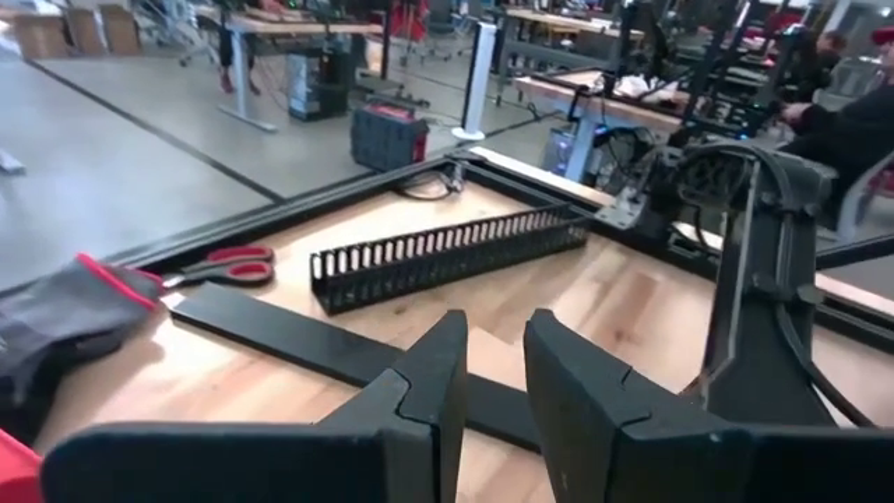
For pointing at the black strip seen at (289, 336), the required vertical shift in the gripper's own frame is down.
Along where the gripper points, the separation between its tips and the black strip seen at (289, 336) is 25.8 centimetres.
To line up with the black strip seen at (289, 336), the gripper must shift left.
